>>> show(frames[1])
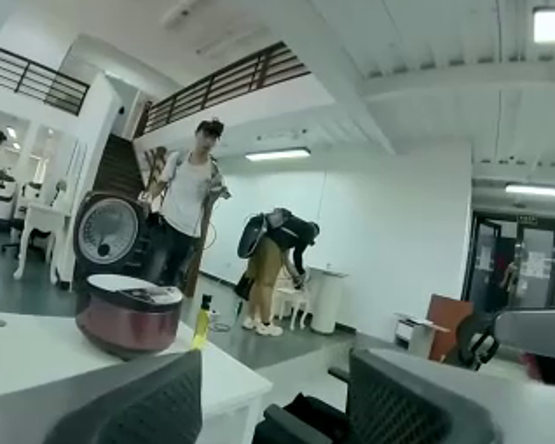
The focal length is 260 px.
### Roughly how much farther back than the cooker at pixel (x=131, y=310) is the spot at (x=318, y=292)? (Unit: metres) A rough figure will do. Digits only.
2.5

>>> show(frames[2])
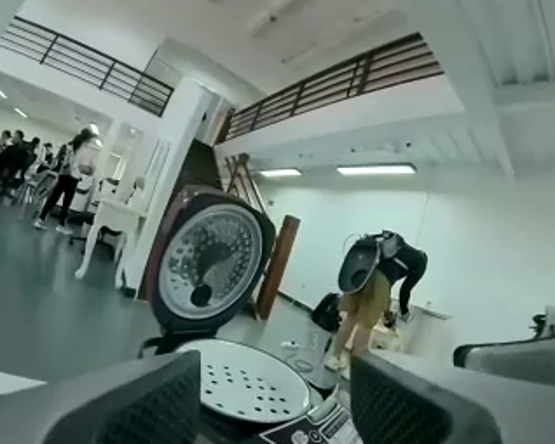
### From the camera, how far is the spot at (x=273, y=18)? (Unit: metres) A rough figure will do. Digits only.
4.7

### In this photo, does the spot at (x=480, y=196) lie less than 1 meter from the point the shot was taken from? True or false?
False

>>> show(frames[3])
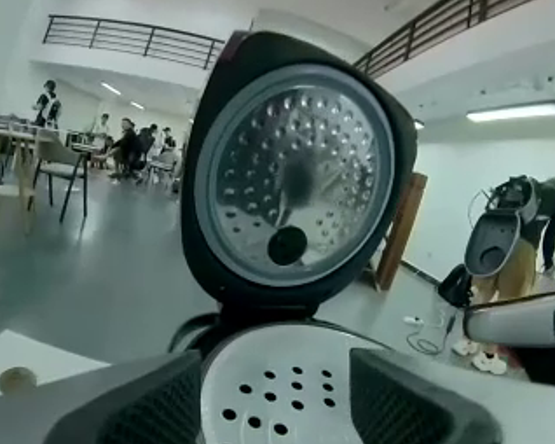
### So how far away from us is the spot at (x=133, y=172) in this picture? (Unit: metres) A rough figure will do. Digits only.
4.4

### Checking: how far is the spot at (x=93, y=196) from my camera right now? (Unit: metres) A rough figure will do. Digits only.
3.0

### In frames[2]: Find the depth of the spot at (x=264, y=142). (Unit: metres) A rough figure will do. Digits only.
4.4

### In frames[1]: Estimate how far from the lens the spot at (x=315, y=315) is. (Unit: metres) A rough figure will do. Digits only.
3.0

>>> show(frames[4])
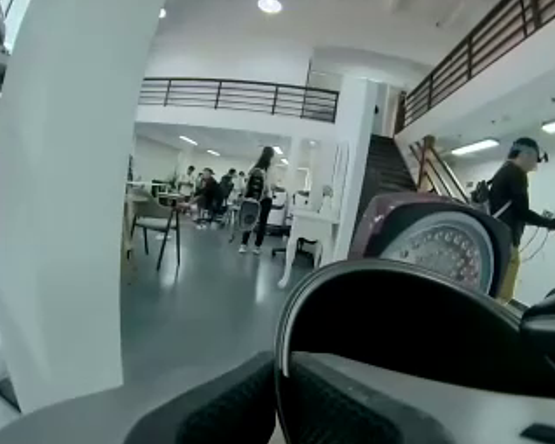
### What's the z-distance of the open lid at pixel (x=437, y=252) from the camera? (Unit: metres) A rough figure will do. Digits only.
0.3

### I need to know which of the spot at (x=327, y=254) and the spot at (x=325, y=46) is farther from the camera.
spot at (x=325, y=46)

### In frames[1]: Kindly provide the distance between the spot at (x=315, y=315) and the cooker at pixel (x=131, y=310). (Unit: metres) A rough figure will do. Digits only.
2.7

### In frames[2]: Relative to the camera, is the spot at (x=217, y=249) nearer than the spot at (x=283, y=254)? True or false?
True

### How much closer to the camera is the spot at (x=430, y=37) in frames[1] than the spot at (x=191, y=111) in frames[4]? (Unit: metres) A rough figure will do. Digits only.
4.3

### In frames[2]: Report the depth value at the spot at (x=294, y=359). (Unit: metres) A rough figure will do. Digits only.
2.2

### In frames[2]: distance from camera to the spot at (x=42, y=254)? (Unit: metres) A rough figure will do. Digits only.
2.2

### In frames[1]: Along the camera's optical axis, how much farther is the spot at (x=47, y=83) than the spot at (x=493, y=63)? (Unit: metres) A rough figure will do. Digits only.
2.6

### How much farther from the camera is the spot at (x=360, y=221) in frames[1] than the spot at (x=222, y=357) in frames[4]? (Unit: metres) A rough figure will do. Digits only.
1.9

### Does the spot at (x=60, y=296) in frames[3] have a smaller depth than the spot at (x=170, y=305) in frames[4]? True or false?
True

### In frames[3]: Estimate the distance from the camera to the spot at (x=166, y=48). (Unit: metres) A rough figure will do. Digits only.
4.9

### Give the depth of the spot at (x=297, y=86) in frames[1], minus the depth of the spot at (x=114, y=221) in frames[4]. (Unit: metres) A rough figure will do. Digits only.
2.2

